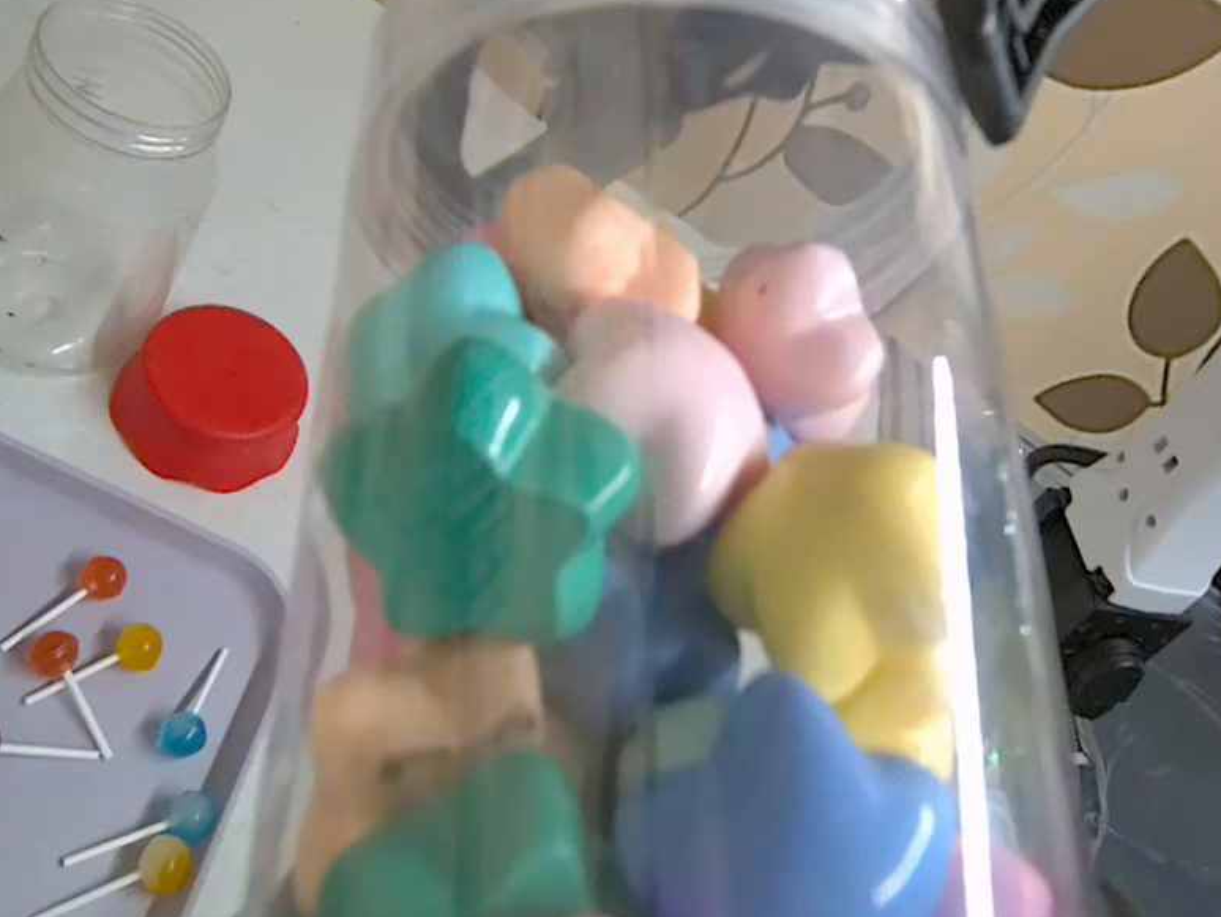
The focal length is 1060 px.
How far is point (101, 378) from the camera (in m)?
0.430
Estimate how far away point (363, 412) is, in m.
0.088
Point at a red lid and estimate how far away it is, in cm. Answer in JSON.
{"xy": [215, 379], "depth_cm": 42.5}
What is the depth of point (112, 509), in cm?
39.4
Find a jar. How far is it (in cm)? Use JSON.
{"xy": [98, 168], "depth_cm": 35.6}
